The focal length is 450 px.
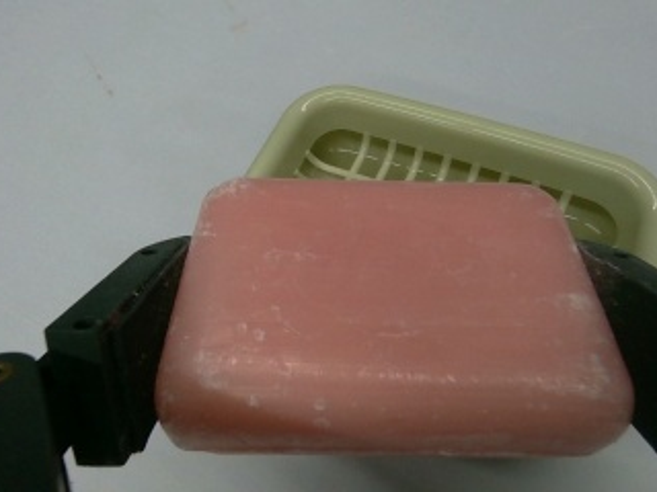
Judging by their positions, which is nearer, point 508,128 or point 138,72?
point 508,128

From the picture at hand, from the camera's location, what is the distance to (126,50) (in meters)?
0.229

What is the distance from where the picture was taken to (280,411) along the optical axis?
66mm

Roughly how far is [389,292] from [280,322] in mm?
19

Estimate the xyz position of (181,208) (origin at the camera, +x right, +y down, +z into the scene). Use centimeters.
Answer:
(-5.9, -1.5, 18.1)

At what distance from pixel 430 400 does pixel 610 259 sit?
1.91 inches

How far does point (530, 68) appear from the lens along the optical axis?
189mm

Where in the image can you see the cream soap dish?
[627, 185]

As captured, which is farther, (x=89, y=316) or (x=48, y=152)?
(x=48, y=152)

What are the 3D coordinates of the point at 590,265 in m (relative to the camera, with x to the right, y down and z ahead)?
(0.052, 0.004, 0.087)

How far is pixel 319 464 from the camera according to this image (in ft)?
0.435

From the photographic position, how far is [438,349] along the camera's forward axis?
0.069m

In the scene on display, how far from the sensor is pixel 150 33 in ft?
0.763

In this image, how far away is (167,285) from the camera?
8.3cm

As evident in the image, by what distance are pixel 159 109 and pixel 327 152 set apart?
9.3 centimetres

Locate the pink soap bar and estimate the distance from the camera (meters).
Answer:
(393, 316), 0.073 meters

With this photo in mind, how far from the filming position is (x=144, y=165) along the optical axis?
7.62 inches

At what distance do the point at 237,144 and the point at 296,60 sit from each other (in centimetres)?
5.3

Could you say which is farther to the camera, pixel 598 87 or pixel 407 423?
pixel 598 87
